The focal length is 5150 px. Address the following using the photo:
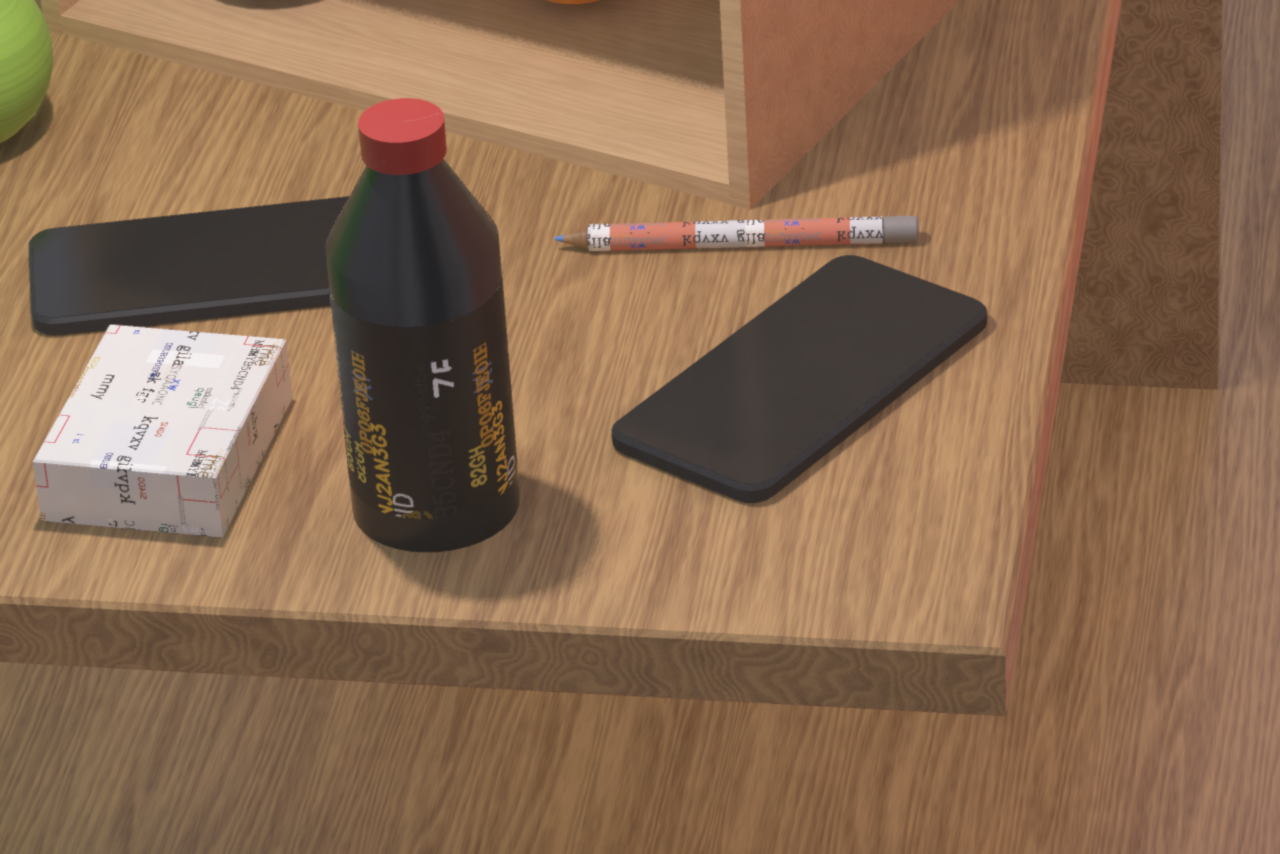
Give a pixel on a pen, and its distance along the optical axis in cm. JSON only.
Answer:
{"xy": [745, 233], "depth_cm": 200.3}

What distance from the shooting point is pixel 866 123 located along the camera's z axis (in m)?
2.083

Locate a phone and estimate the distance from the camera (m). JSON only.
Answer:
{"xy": [181, 267], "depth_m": 2.004}

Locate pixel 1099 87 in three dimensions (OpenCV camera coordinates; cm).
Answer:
(18.8, -13.9, 210.5)

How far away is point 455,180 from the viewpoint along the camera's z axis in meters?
1.798

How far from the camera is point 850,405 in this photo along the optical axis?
190.1cm

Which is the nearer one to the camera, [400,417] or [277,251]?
[400,417]

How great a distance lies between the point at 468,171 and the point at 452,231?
0.279 meters

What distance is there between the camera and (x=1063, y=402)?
3002mm

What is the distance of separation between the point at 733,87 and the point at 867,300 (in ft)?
0.353

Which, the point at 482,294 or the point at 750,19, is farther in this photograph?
the point at 750,19

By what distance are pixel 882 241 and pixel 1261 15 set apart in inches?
55.40

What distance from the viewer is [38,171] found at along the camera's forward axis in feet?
6.843

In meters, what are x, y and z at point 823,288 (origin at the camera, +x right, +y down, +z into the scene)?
(0.070, -0.053, 1.967)

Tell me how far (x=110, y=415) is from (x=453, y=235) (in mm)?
172

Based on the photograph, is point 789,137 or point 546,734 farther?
point 546,734

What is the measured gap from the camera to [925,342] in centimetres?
193.3

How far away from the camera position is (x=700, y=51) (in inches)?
83.44

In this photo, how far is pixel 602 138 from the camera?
2.066 metres
